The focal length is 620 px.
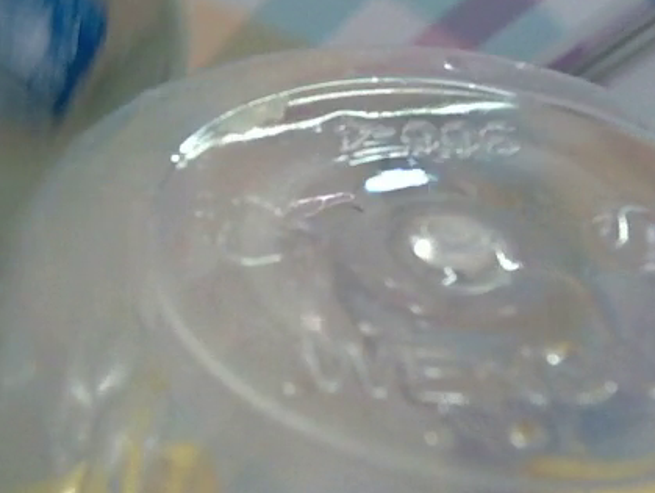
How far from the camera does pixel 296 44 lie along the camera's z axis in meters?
0.587

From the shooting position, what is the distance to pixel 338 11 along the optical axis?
56.4 cm

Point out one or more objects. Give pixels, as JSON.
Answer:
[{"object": "clear bottle", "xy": [447, 326]}]

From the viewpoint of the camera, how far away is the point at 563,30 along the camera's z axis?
27.38 inches

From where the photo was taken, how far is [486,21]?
2.099 feet

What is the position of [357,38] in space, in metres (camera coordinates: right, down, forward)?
(0.030, -0.207, 0.606)

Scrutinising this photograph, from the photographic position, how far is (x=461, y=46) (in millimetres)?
667

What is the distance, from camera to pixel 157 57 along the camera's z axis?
0.826 ft

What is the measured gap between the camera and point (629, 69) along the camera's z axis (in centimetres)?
74.2

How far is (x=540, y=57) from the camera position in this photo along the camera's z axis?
733 mm

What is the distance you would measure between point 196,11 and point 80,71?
30.8 centimetres

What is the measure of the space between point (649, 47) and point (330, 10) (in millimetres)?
419

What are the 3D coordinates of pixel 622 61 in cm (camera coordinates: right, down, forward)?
(36.5, -22.8, 73.1)
